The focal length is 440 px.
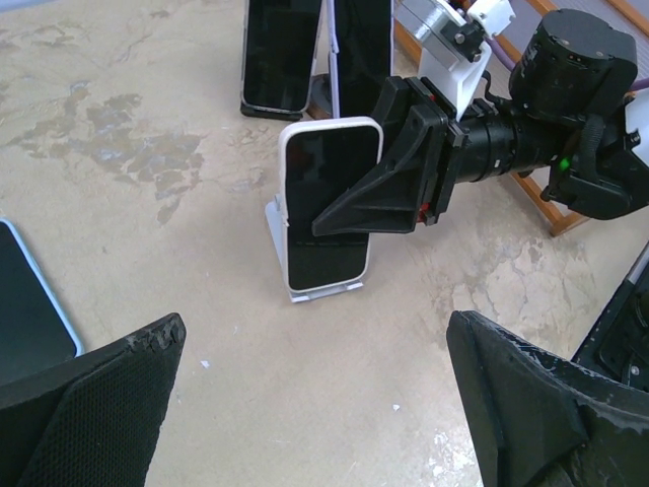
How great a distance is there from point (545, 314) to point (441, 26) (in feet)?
1.075

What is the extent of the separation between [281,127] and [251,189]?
0.097 m

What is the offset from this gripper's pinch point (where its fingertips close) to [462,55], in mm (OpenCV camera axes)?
(85, -143, 117)

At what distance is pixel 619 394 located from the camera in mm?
77

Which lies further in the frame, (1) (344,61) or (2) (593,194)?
(1) (344,61)

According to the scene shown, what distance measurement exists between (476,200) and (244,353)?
321 millimetres

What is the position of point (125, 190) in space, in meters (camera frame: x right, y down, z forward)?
(-0.190, -0.051, 0.426)

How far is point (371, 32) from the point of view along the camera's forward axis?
0.459m

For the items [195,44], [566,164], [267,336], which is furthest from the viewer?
[195,44]

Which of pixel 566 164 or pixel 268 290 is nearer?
pixel 566 164

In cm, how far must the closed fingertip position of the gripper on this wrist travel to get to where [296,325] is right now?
24.9

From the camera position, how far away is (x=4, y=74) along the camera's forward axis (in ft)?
1.535

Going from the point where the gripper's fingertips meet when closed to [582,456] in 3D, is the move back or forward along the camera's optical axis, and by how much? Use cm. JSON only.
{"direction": "back", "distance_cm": 7.6}

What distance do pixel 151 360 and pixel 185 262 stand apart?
0.289 metres

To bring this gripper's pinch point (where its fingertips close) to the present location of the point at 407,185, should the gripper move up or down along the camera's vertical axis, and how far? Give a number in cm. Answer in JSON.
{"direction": "up", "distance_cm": 6.9}

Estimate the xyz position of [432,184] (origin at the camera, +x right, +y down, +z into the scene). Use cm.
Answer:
(7.9, -4.3, 31.4)

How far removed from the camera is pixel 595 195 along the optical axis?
1.026 ft

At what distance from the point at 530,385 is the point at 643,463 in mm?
35

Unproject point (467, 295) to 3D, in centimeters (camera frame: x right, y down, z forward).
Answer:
(14.8, 5.4, 44.2)

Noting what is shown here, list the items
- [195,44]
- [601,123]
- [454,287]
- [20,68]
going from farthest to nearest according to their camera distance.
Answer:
[195,44] > [20,68] > [454,287] > [601,123]

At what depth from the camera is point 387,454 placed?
0.351m

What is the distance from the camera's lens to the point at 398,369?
1.275ft

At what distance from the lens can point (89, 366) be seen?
0.097 m

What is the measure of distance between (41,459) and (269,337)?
305mm

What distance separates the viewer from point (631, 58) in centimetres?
26.1

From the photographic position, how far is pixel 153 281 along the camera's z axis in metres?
0.386
